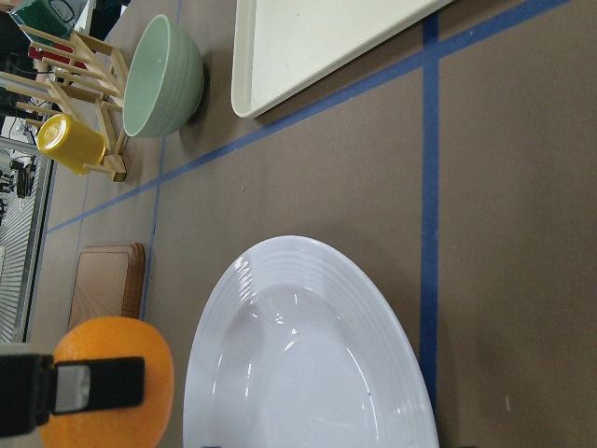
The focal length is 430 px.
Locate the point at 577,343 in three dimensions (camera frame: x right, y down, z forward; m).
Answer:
(0.106, 0.046, 0.163)

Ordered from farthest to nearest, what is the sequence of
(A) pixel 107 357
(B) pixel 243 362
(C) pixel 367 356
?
(B) pixel 243 362 > (A) pixel 107 357 > (C) pixel 367 356

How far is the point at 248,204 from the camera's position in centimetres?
36.8

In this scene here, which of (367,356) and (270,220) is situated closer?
(367,356)

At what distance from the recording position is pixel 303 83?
0.309 m

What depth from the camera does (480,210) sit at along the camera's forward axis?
20.2cm

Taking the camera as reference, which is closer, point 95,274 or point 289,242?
point 289,242

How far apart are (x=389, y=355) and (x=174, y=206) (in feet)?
1.189

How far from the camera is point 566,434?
16.1 centimetres

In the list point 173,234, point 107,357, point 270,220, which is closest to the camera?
point 107,357

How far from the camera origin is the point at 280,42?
361 mm

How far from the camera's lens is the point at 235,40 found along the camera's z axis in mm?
401

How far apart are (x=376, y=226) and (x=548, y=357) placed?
0.362 ft

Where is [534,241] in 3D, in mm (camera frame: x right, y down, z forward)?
(99, 8, 181)

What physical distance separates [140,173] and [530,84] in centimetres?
53.6

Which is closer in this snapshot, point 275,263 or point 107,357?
point 107,357

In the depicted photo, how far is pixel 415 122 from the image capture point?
24.0cm

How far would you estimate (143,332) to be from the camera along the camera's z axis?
0.249 m

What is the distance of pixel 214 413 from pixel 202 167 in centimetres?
24.5

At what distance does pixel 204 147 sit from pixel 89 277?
0.372 m

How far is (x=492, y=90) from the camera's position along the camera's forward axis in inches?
8.16

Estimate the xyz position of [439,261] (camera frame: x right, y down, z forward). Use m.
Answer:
(0.070, 0.020, 0.215)

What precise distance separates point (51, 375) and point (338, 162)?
200mm
